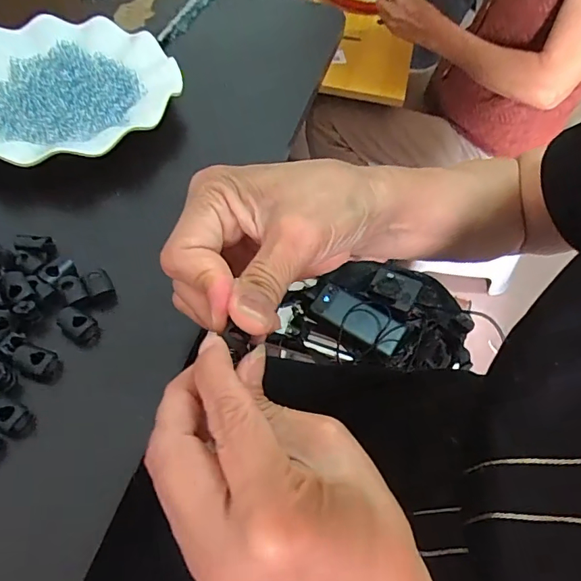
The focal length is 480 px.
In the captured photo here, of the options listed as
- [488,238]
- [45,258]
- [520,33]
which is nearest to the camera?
[45,258]

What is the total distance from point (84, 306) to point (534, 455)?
9.62 inches

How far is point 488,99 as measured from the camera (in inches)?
34.47

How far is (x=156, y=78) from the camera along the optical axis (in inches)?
14.86

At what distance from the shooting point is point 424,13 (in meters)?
0.82

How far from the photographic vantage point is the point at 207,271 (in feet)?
0.68

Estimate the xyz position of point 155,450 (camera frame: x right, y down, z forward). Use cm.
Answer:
(-4.7, 5.6, 16.1)

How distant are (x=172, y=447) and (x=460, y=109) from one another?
92.5 centimetres

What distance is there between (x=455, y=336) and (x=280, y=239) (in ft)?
1.96

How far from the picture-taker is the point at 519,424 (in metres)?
0.22

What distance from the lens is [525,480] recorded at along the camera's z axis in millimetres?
207

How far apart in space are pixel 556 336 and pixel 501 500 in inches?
3.04

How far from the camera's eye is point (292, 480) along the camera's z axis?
14.6 cm

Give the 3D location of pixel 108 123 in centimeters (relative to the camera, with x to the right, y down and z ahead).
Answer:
(-13.6, -12.4, 35.8)

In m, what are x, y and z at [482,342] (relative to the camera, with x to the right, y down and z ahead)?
(0.465, 0.130, 1.172)

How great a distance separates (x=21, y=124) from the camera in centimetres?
35.1

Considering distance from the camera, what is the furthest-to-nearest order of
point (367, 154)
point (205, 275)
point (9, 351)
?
point (367, 154) → point (9, 351) → point (205, 275)

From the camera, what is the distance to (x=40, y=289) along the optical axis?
0.884 feet

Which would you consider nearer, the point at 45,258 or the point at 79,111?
the point at 45,258

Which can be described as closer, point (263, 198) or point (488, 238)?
point (263, 198)

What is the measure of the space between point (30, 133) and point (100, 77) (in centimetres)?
7.8

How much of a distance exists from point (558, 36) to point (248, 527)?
0.85m

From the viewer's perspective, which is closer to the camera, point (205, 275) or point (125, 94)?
point (205, 275)
